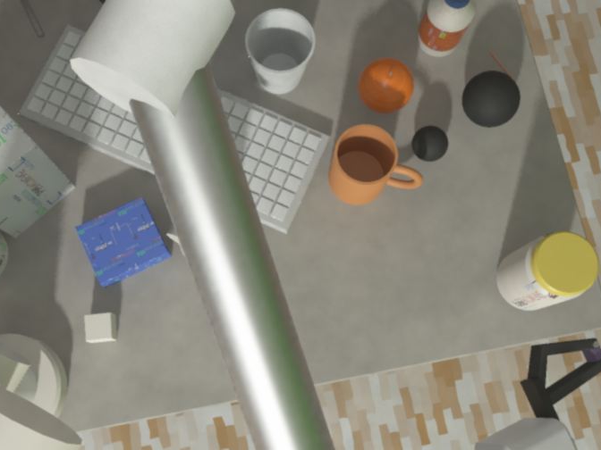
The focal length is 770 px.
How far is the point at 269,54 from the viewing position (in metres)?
0.951

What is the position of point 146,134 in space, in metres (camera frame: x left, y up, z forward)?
(0.075, 0.044, 0.371)

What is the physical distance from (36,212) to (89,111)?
13.9 cm

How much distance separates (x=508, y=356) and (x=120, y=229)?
0.970 meters

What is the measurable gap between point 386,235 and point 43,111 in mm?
439

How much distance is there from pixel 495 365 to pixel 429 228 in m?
0.741

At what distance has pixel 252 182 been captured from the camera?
905 mm

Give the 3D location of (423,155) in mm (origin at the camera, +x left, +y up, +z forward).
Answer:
(-144, 81, 908)

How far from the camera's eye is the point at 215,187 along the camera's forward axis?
374 millimetres

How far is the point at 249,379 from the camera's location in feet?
1.343

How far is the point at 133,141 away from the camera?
2.988 feet

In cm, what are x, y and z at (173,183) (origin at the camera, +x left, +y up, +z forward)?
(6.2, 2.0, 37.4)

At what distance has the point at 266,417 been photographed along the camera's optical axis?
0.416 m

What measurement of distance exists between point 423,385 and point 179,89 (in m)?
1.292

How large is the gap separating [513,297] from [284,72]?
359 mm

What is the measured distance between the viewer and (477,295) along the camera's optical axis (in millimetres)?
905

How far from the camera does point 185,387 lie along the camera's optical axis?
2.850 ft

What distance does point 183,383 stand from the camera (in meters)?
0.870
